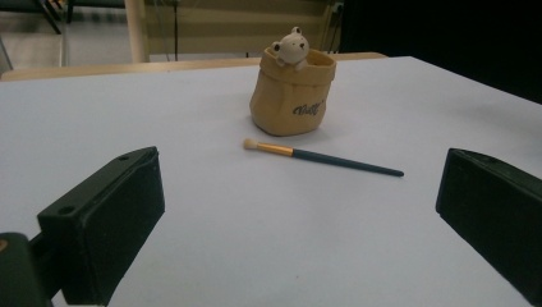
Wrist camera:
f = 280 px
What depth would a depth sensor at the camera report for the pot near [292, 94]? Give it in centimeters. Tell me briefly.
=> 27.0 centimetres from the camera.
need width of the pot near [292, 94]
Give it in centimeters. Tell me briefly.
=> Just about 7.4 centimetres.
